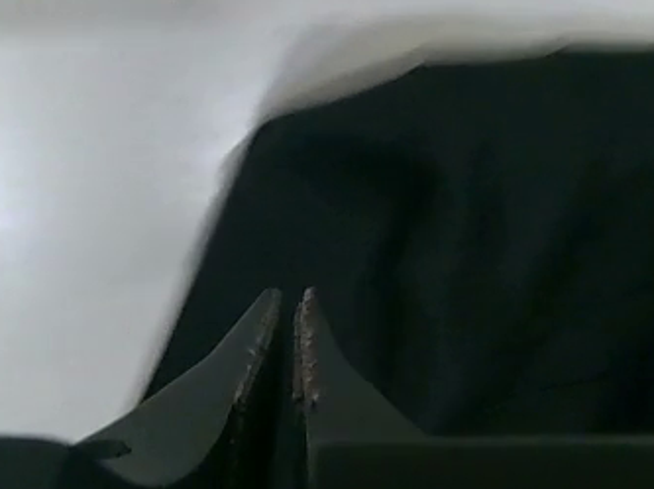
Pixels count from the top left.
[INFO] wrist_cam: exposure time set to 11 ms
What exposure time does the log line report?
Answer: The log line reports an exposure time of 11 ms.
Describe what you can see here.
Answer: A dark piece of what looks like cloth lies on a pale surface, with two pointed gripper fingers in front of it at the bottom.
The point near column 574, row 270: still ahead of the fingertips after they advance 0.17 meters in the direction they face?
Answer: No.
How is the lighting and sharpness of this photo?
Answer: The photo is dim and rather blurry, with a brighter area on the left.
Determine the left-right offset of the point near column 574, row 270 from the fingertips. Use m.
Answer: 0.102 to the right
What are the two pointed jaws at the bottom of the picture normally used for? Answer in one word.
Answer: Gripping
